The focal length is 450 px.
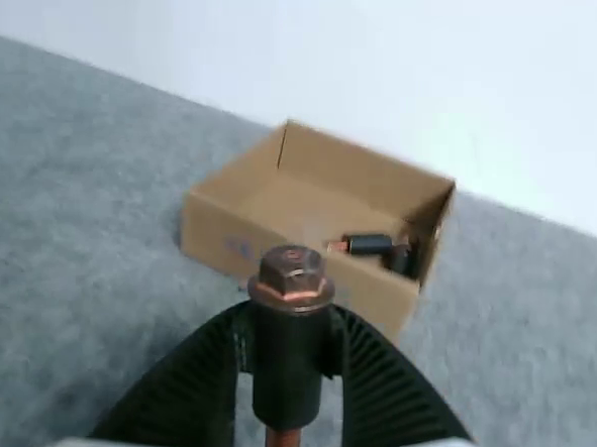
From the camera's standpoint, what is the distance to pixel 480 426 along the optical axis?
240 mm

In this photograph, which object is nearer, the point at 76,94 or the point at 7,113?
the point at 7,113

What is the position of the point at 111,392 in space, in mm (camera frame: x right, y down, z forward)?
(-88, 80, 219)

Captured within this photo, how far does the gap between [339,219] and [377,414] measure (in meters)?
0.29

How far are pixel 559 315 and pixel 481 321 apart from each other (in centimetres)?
6.9

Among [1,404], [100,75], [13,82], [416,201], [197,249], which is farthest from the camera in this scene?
[100,75]

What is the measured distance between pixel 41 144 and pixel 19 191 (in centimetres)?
7.0

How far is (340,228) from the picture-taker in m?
0.36

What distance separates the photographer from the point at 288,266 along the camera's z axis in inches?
4.19

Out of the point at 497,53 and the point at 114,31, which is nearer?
the point at 497,53

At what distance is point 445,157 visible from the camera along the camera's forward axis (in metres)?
0.45

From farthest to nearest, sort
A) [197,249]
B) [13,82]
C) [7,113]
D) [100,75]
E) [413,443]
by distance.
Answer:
[100,75]
[13,82]
[7,113]
[197,249]
[413,443]

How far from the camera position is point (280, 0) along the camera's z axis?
426 mm

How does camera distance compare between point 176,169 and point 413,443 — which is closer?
point 413,443

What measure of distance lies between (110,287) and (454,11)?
34.2 centimetres

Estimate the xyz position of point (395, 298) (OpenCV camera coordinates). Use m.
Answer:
(0.054, 0.042, 0.251)

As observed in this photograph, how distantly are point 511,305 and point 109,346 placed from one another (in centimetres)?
26.7

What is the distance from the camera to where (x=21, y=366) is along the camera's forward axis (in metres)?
0.22

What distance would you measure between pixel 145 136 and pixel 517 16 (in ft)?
1.10

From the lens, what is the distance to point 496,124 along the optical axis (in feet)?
1.36

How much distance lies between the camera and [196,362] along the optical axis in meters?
0.10

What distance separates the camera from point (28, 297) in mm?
255

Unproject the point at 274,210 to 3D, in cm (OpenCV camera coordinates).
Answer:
(-1.9, -1.0, 36.4)
